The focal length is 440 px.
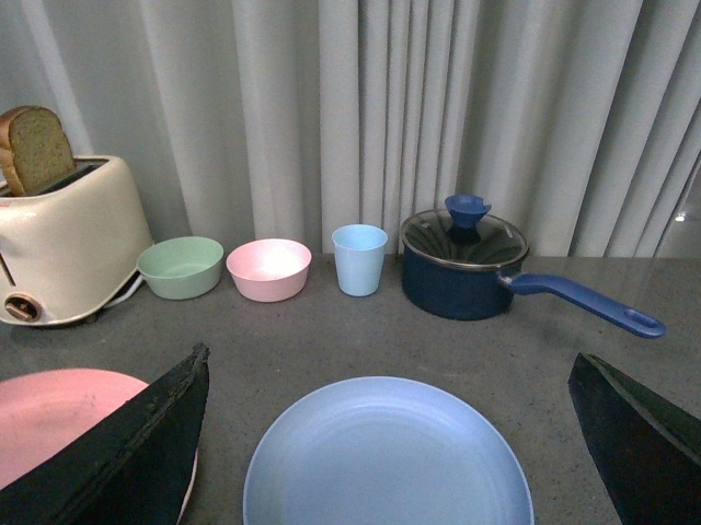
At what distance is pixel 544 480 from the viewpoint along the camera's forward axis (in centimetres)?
37.3

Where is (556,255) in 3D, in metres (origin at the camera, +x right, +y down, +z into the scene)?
(0.339, -0.021, 0.716)

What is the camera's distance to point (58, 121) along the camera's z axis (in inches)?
22.01

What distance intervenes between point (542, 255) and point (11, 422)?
72.1 cm

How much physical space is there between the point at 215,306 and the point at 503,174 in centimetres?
45.3

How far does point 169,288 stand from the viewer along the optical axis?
57.7cm

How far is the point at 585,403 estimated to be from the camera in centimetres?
9.5

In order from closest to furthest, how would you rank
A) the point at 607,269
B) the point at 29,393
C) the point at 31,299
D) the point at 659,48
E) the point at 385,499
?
the point at 385,499, the point at 29,393, the point at 31,299, the point at 659,48, the point at 607,269

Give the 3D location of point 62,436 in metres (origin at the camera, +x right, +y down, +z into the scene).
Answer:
(-0.260, 0.153, 0.390)

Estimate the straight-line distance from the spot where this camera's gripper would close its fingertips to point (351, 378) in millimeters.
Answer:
340

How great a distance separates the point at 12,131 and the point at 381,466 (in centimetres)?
52.9

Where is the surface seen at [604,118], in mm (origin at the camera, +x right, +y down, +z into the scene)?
(345, -204, 588)

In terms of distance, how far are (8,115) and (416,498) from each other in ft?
1.911

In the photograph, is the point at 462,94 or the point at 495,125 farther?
the point at 495,125

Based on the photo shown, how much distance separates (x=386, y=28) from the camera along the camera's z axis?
0.530 metres

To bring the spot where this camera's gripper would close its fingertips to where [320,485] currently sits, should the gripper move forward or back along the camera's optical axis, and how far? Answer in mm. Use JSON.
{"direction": "forward", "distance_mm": 261}

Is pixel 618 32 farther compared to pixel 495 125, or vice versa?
pixel 495 125

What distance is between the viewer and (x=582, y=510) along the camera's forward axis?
0.350 meters

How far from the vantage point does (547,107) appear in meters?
0.620

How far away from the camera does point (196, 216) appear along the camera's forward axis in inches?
26.74

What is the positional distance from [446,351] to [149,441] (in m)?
0.469

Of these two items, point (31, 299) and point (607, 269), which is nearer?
point (31, 299)

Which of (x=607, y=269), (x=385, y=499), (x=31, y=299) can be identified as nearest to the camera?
(x=385, y=499)

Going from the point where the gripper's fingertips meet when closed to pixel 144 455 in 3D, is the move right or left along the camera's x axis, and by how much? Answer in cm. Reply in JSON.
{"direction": "left", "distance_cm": 4.3}

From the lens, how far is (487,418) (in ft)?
1.417

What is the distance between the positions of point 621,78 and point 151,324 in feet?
2.299

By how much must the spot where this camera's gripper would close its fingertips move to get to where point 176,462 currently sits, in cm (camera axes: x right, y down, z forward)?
(-4.2, 1.5, -1.6)
